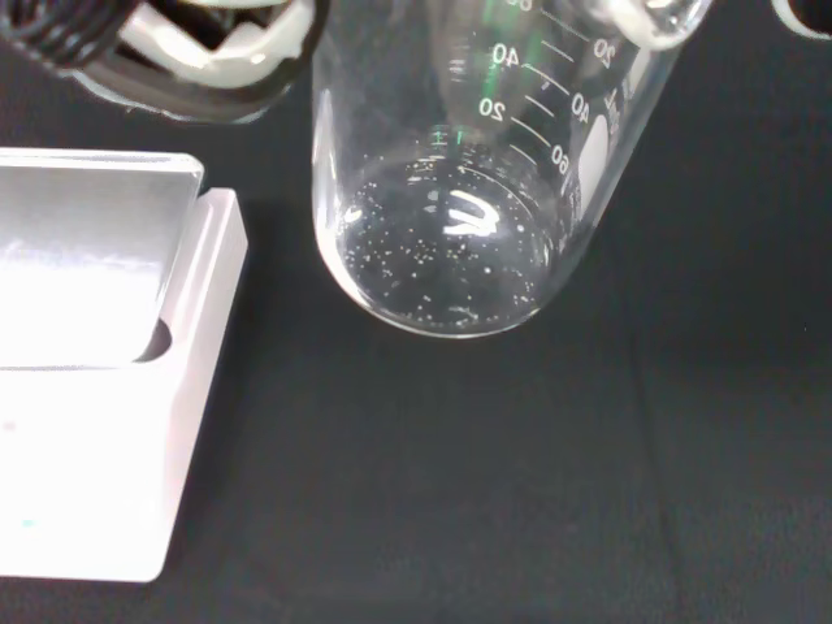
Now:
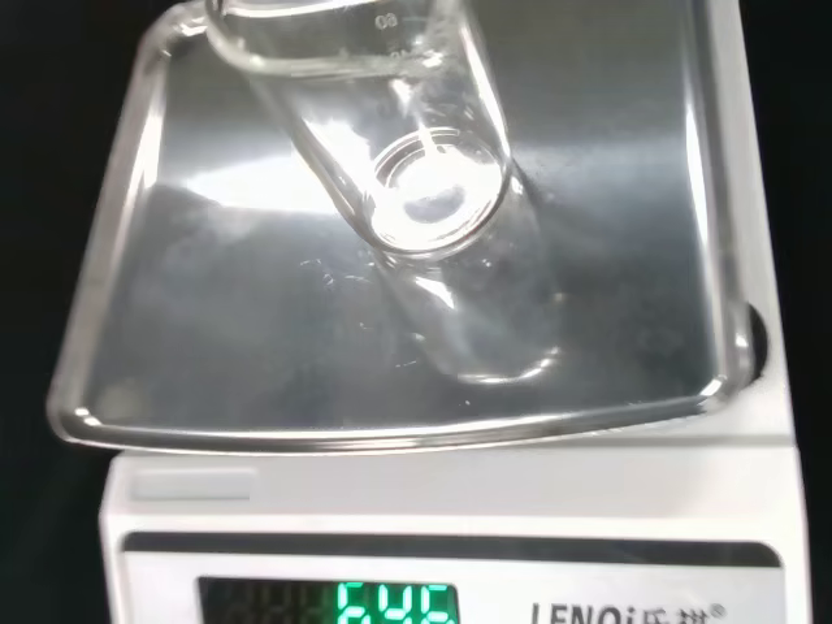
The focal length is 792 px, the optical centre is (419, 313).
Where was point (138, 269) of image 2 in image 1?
out of view
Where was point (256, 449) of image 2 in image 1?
out of view
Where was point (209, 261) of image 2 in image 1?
out of view
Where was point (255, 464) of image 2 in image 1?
out of view
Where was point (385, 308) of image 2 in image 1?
out of view
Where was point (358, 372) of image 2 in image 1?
out of view
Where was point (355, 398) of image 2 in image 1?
out of view
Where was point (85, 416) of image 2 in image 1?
out of view
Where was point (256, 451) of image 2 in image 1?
out of view
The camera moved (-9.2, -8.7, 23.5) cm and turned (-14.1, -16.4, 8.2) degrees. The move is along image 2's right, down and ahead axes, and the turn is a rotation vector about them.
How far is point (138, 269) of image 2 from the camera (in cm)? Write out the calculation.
Match in image 1: out of view, so can't triangulate
Depth ≈ 24.7 cm
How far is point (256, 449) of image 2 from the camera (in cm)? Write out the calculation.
Match in image 1: out of view, so can't triangulate
Depth ≈ 21.0 cm
